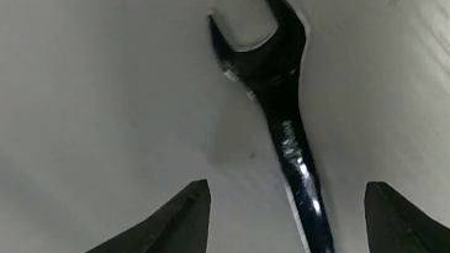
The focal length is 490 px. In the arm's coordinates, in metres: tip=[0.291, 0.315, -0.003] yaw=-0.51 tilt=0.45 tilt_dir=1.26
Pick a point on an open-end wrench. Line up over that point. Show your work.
Open-end wrench: pixel (290, 149)
Going straight down, the gripper lands at: (288, 174)
Error right in the image ≈ 0.000 m
Error up in the image ≈ 0.009 m
Image right, in the arm's axes = (cos(yaw), sin(yaw)) = (cos(-0.51), sin(-0.51)) = (0.873, -0.488)
Image up, in the arm's axes = (-sin(yaw), cos(yaw)) = (0.488, 0.873)
Move = error right × image right + error up × image up = 0.000 × (0.873, -0.488) + 0.009 × (0.488, 0.873) = (0.004, 0.008) m
New position = tip + move = (0.291, 0.315) + (0.004, 0.008) = (0.295, 0.323) m
Length of the move = √(0.004² + 0.008²) = 0.009 m
Lined up before the move (within 0.02 m)? 0.009 < 0.02, so yes
